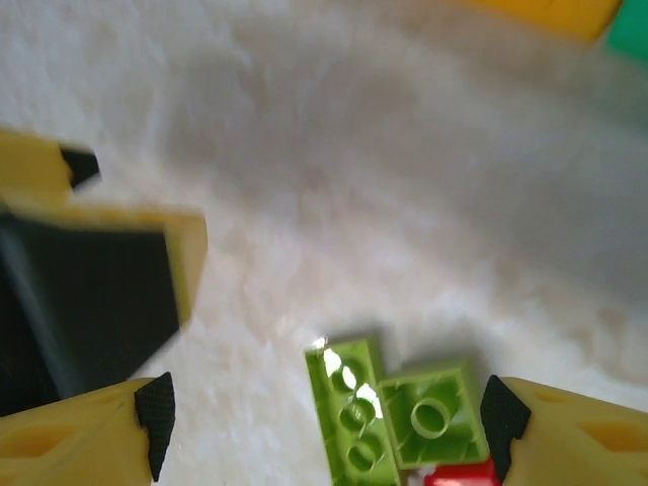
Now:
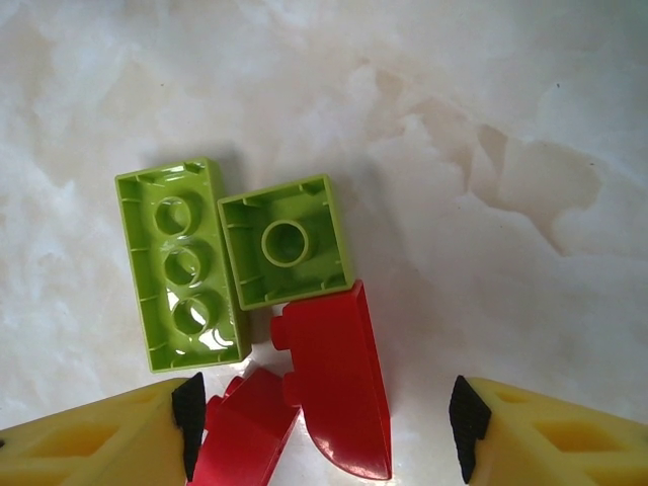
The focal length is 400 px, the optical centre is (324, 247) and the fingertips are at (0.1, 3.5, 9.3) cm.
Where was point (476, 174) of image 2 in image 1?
[599, 351]
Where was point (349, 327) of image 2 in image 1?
out of view
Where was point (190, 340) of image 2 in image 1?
[362, 474]
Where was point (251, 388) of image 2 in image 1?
out of view
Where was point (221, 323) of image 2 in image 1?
[384, 464]
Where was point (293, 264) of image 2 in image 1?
[437, 436]
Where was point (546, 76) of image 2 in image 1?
out of view
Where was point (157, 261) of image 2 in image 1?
[334, 410]
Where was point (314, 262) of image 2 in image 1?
[454, 431]
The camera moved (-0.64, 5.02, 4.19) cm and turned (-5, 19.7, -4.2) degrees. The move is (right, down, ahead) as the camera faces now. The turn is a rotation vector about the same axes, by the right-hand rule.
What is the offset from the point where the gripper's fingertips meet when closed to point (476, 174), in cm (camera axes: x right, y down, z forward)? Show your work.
Match in image 1: (599, 351)
Lens distortion: small
Corrected for the turn = (599, 351) rotated by (5, -19.7, 4.2) degrees = (421, 314)
Parallax in y = 314 - 174 = 140 px
Pixels from centre = 314 - 247 = 67 px
Depth = (focal length * move down - pixels from centre * move ahead) / parallax = (400 * 5.02 - 67 * 4.19) / 140 = (2008 - 280.73) / 140 = 1727.27 / 140 = 12.3 cm
Right of the camera = (x - centre x) * depth / focal length = (476 - 324) * 12.3 / 400 = 4.7 cm
Down from the camera = (y - centre y) * depth / focal length = (174 - 247) * 12.3 / 400 = -2.2 cm
From the fingertips = (right, down, depth) - fingertips = (4.7, -2.2, 12.3) - (0.1, 3.5, 9.3) = (4.6, -5.7, 3.0) cm
If I closed now, would that point be between the fingertips? no
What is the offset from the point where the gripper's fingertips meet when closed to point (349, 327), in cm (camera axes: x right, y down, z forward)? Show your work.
Match in image 1: out of view, so can't triangulate
Depth: about 9.9 cm
Right of the camera = (x - centre x) * depth / focal length = (349 - 324) * 9.9 / 400 = 0.6 cm
Down from the camera = (y - centre y) * depth / focal length = (327 - 247) * 9.9 / 400 = 2.0 cm
From the fingertips = (right, down, depth) - fingertips = (0.6, 2.0, 9.9) - (0.1, 3.5, 9.3) = (0.5, -1.5, 0.6) cm
If I closed now, would that point be between the fingertips? maybe
